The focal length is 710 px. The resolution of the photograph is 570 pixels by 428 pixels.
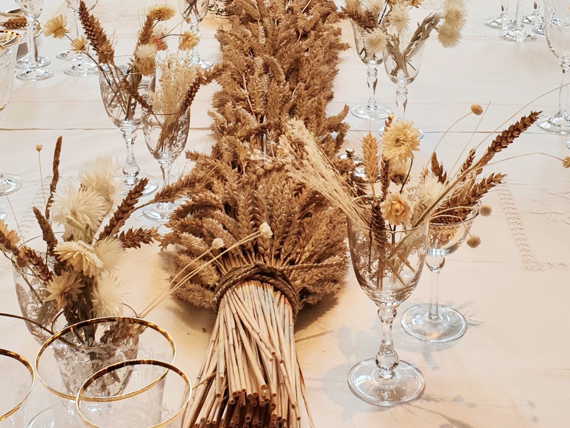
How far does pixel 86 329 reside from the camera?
707 mm

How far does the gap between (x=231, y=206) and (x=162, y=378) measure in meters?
0.53

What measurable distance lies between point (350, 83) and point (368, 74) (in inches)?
7.1

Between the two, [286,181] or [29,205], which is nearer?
[286,181]

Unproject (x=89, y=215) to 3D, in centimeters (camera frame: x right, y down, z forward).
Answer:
(-19, 0, 69)

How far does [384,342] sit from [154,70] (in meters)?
0.64

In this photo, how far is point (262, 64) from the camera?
64.6 inches

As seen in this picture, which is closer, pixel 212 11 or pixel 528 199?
pixel 528 199

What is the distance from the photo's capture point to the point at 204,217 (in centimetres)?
114

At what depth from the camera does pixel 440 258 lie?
101 cm

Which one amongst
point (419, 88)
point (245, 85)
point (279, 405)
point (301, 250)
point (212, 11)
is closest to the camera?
point (279, 405)

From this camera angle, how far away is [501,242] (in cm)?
126

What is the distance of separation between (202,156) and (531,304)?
621 millimetres

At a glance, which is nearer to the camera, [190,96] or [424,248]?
[424,248]

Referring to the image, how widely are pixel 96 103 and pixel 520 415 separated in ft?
4.18

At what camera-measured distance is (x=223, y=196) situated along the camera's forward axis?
113cm

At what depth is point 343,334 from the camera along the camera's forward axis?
1.03 meters

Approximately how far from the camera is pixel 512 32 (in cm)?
222

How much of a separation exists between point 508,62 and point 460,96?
1.00 ft

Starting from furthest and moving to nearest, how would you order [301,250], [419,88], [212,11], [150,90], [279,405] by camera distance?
1. [212,11]
2. [419,88]
3. [150,90]
4. [301,250]
5. [279,405]

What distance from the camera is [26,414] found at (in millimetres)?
856

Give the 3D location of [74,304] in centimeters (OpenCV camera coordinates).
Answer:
(-22, 10, 74)

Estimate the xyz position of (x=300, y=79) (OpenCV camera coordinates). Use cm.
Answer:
(4, -30, 160)
